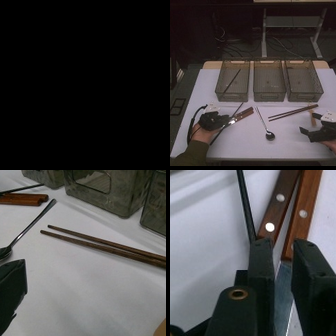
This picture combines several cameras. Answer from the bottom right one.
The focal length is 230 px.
Please report the distance between the lens and point (231, 283). Use centimetres. Reply in plain English. -> Estimated at 14.1 centimeters.
In terms of depth, which comes first from the camera: point (182, 177) or point (193, 308)? Reply in plain English. -> Point (193, 308), I think.
Determine whether point (260, 188) is located at a distance greater than 30 centimeters from the camera. True or false? -> false
Which sits closer to the camera, point (272, 175) or point (252, 279), in this frame? Reply in plain English. -> Point (252, 279) is the nearer one.
please estimate depth for the black chopstick seen at (243, 196)
Use centimetres. Reply in plain English. -> About 16.7 centimeters.
What is the depth value of point (282, 288)? Use centimetres. Reply in plain English. -> Maybe 13.9 centimeters.
